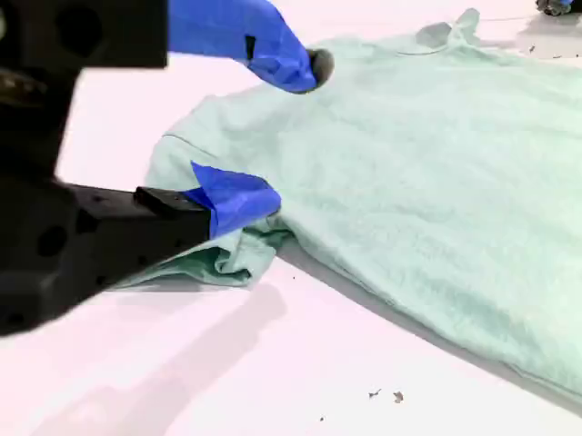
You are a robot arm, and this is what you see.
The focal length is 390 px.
**The cloth located at (437, 181) is how far from point (474, 372)? No need to be exact. Answer in a sentence.**
The distance of point (474, 372) from the cloth located at (437, 181) is about 10 centimetres.

**Find the distance between point (175, 136) and point (35, 403). No need to be exact. Answer in a sentence.**
Taking depth into account, point (175, 136) and point (35, 403) are 15 centimetres apart.

**How far away does the cloth located at (437, 181) sit from the point where this was shot? No need to be exact. Answer in a sentence.**
Seen from the camera, the cloth located at (437, 181) lies at a depth of 19 centimetres.

**Compute the depth of point (487, 323) in camera coordinates. No need to be exact. Answer in a sentence.**
As far as I can tell, point (487, 323) is 13 centimetres from the camera.

